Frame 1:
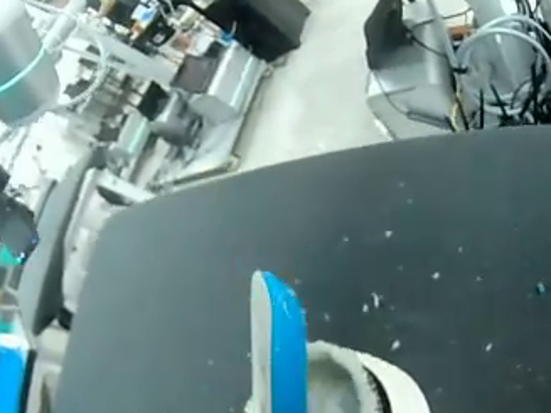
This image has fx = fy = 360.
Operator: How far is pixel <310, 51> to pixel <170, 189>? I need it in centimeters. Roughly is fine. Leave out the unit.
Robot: 124
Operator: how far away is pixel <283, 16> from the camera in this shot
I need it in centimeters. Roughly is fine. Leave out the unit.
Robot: 194
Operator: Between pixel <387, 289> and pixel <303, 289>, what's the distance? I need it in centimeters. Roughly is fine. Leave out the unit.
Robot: 6
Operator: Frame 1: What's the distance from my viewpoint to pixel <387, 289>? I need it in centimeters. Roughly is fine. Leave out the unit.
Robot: 18
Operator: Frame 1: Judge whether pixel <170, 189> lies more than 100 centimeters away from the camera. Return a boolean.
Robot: True
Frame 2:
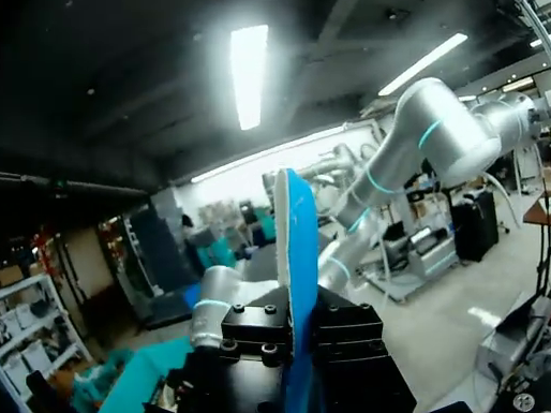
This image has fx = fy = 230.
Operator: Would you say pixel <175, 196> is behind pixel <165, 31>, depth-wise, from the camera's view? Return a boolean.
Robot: True
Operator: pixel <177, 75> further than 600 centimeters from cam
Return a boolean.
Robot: False
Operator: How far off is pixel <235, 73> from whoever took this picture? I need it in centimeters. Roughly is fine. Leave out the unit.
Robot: 194
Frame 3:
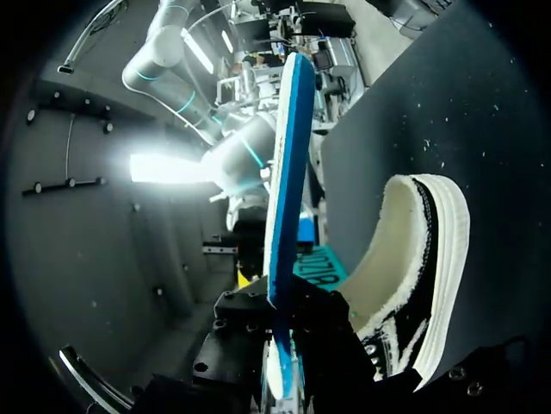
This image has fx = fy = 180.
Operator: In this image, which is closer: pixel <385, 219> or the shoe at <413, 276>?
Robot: shoe at <413, 276>
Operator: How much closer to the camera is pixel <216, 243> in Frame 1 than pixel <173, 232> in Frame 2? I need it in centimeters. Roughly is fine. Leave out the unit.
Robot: 142
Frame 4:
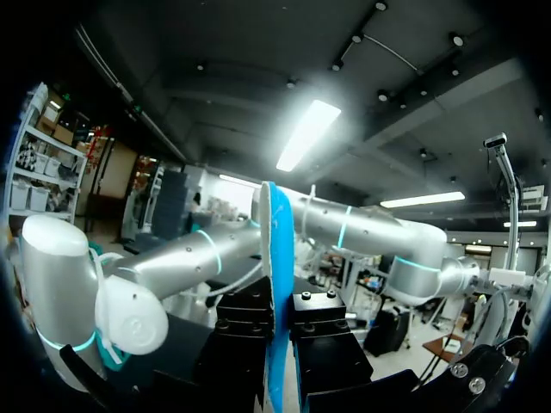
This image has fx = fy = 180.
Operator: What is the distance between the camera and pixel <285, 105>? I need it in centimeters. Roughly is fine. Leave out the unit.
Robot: 225
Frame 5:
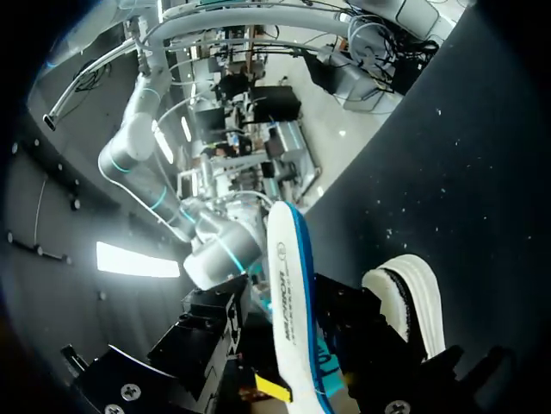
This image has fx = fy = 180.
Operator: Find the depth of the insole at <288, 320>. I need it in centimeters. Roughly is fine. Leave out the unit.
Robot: 11
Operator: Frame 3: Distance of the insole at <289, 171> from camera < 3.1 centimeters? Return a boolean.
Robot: False
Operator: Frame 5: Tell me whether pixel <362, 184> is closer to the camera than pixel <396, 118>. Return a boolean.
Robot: False
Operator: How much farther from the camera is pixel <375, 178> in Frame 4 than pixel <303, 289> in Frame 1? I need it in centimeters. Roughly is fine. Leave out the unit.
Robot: 331
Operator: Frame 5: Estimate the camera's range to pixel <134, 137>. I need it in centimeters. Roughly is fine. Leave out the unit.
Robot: 32
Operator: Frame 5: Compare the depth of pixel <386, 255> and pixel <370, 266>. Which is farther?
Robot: pixel <370, 266>
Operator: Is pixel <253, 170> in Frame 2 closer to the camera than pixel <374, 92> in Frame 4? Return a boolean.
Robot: False
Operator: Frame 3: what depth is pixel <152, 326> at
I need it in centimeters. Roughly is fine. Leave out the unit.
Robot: 196
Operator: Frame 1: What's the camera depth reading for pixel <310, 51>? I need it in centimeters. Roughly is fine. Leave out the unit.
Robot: 188
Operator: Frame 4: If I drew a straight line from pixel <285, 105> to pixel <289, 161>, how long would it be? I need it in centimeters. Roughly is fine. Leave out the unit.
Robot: 108
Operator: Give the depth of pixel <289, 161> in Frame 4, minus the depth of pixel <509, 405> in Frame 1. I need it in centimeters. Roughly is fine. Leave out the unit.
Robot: 304
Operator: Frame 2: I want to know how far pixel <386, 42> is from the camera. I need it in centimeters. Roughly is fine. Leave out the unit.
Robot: 245
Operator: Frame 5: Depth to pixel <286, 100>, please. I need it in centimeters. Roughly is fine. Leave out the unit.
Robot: 181
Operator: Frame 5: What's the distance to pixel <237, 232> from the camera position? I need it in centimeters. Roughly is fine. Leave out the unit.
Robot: 36
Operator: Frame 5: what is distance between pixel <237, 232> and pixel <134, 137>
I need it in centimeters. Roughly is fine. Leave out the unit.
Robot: 36
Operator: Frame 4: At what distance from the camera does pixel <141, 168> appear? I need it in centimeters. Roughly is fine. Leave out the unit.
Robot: 324
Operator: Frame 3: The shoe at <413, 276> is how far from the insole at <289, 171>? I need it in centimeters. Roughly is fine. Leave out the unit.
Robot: 10
